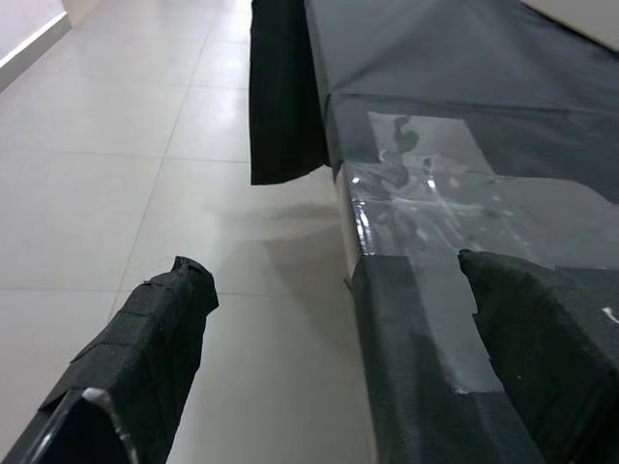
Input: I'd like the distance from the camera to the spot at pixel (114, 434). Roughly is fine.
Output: 6 cm
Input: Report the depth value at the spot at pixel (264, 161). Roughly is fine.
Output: 97 cm
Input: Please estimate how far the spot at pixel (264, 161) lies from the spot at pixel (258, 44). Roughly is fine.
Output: 30 cm
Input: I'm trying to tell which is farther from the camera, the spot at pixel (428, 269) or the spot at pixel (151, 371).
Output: The spot at pixel (428, 269)
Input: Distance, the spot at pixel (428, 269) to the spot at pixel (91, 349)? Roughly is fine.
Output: 11 cm
